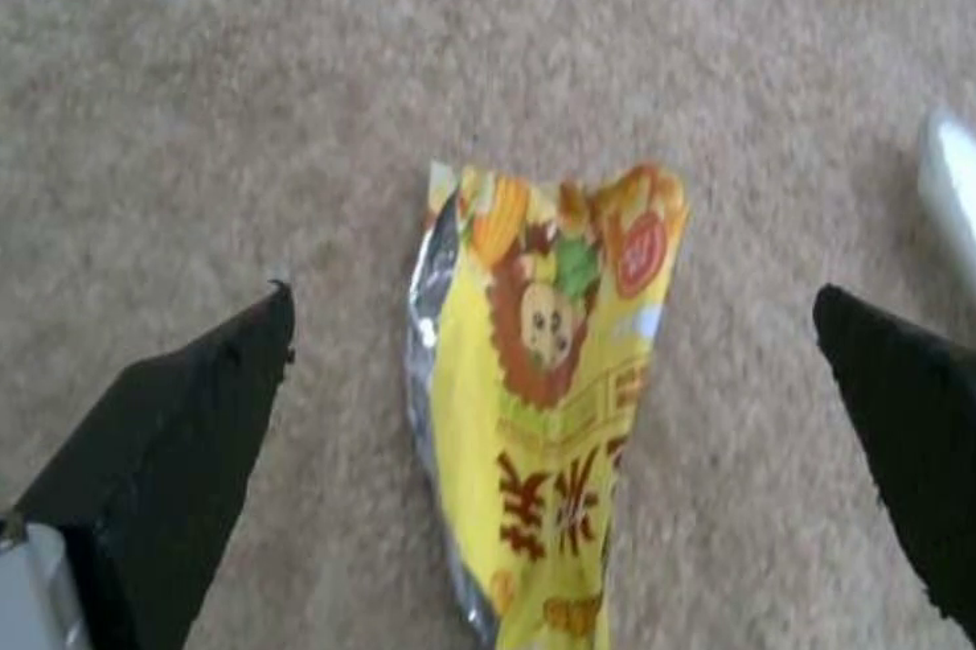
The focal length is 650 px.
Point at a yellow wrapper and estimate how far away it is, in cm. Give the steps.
Pixel: (546, 433)
Endpoints: (409, 416), (621, 453)
Size in pixels = √((621 − 409)² + (453 − 416)²) = 215 px
Real size ≈ 5.3 cm
Distance from the camera = focal length × real size ÷ size in pixels = 650 × 5.3 ÷ 215 = 16.0 cm
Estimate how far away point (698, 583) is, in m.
0.18
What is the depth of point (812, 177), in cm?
26.8
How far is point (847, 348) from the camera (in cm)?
11.7
